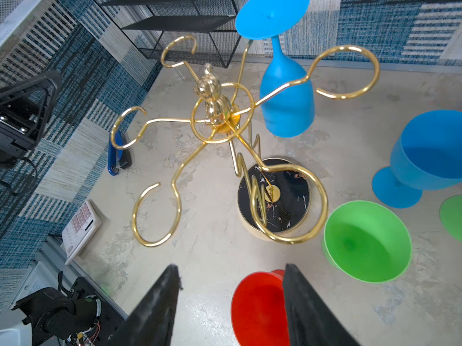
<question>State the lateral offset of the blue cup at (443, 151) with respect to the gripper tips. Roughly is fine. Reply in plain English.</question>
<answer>29 cm right, roughly.</answer>
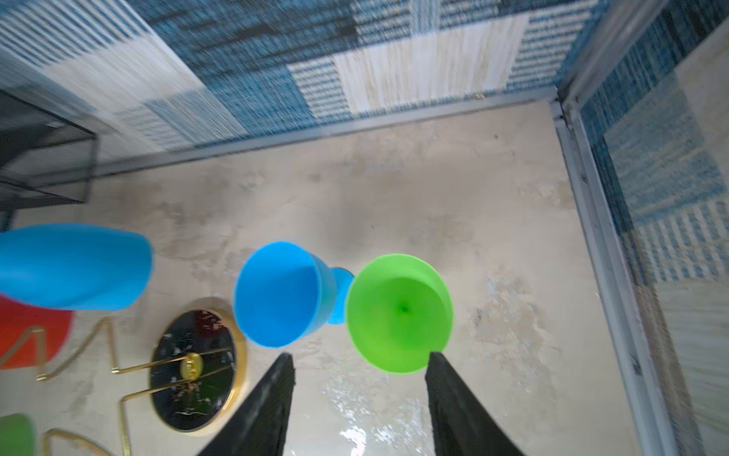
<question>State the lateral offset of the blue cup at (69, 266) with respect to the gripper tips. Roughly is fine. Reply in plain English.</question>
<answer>25 cm left, roughly.</answer>
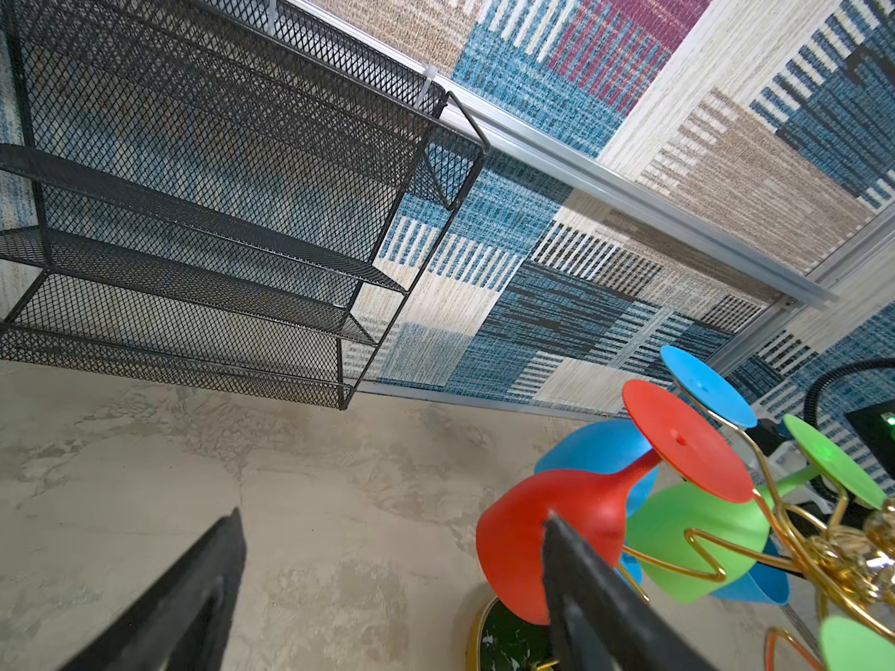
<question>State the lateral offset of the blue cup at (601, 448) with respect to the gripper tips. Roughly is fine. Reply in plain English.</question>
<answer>19 cm right, roughly.</answer>
